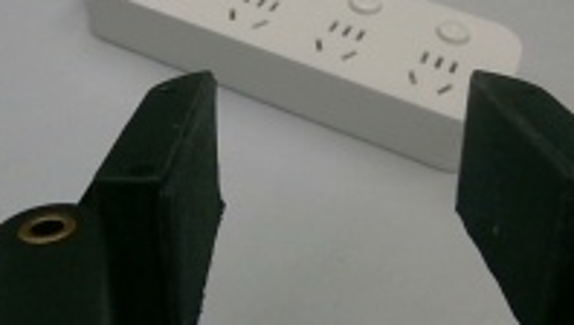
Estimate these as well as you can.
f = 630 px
The depth at the spot at pixel (36, 21) is 32.1 centimetres.
Given the spot at pixel (166, 129) and the spot at pixel (247, 85), the farther one from the lens is the spot at pixel (247, 85).
Of the spot at pixel (563, 68) and the spot at pixel (326, 59), the camera is closer to the spot at pixel (326, 59).
The 3D distance between the spot at pixel (563, 68) and the spot at pixel (166, 129) comes to 27.3 centimetres.
The vector from the spot at pixel (387, 39) to the spot at pixel (326, 59) has a length of 3.1 centimetres.
The estimated depth of the spot at pixel (387, 39) from the camera is 27.5 centimetres.
